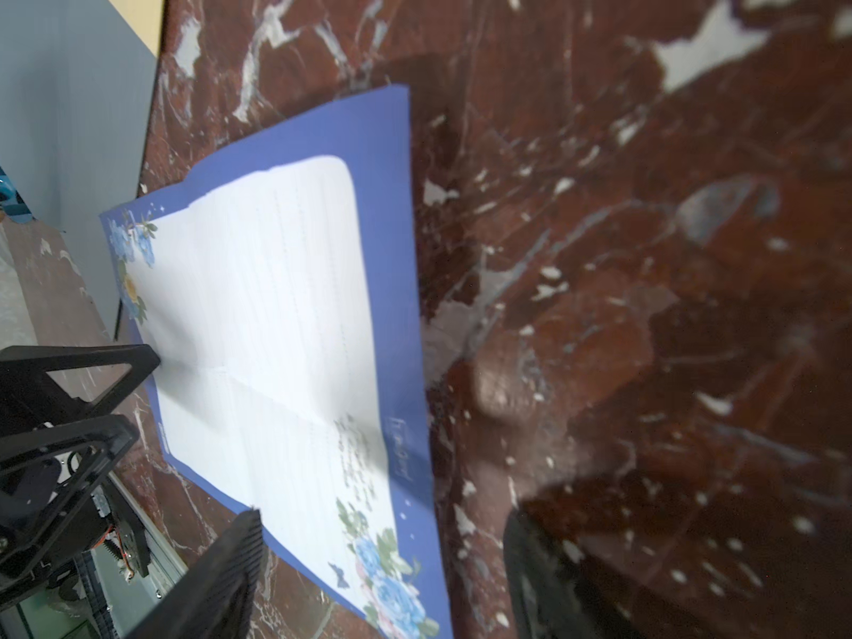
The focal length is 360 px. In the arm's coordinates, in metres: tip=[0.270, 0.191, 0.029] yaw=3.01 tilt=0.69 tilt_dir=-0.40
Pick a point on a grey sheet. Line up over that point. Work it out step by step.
Grey sheet: at (52, 67)
Spot straight below the gripper: (421, 486)
Error right in the picture ~ -0.276 m
Error up in the picture ~ 0.152 m
Picture right, in the arm's axes = (cos(yaw), sin(yaw)) = (cos(3.01), sin(3.01)) = (-0.991, 0.131)
Picture up, in the arm's axes = (-sin(yaw), cos(yaw)) = (-0.131, -0.991)
Move = error right * picture right + error up * picture up = -0.276 * (-0.991, 0.131) + 0.152 * (-0.131, -0.991) = (0.254, -0.187) m
New position = tip + move = (0.270, 0.191) + (0.254, -0.187) = (0.524, 0.004) m
Distance to move = sqrt(0.254**2 + (-0.187)**2) = 0.315 m
Lined up already (within 0.02 m)? 0.315 >= 0.02, so no
